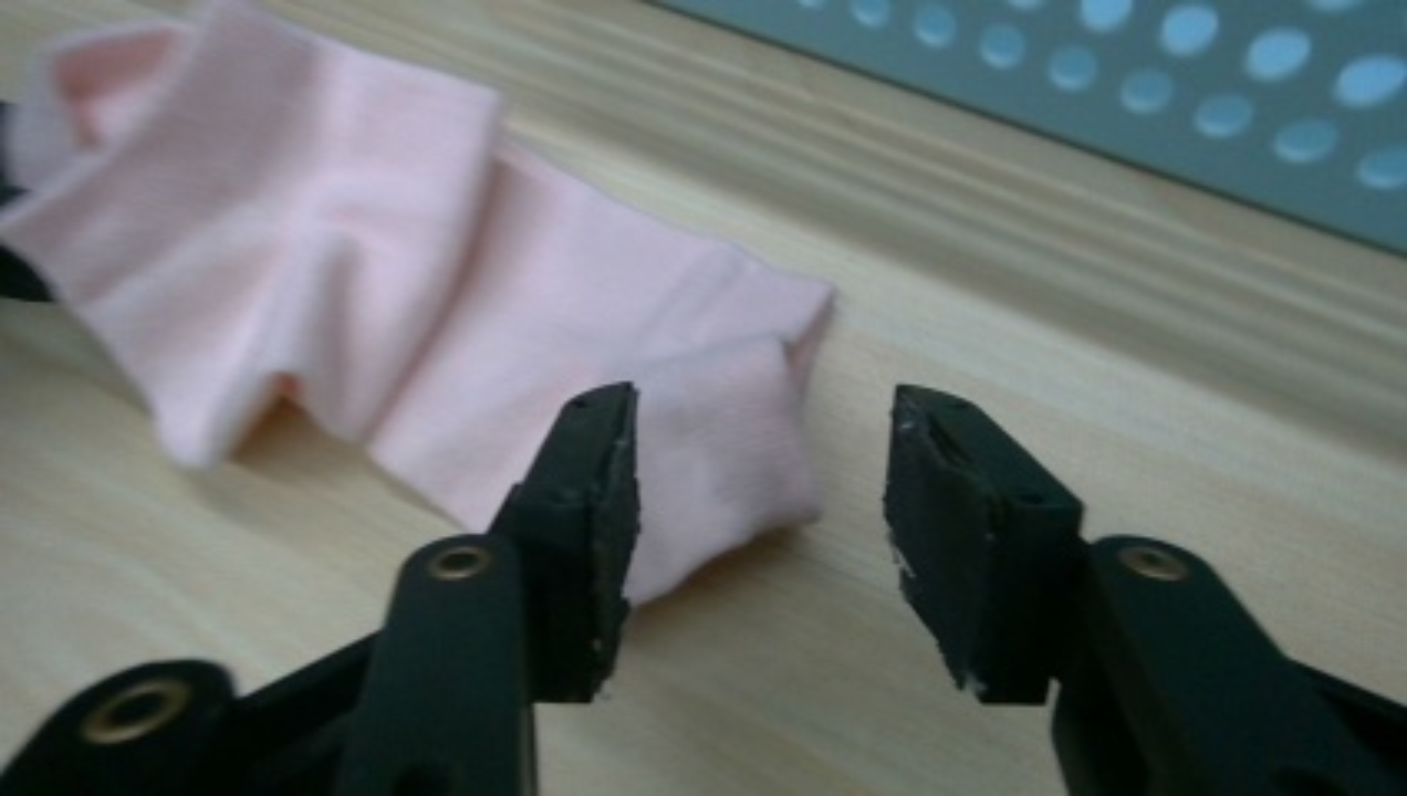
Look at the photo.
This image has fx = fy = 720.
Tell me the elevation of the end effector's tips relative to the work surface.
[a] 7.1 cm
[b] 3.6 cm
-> b
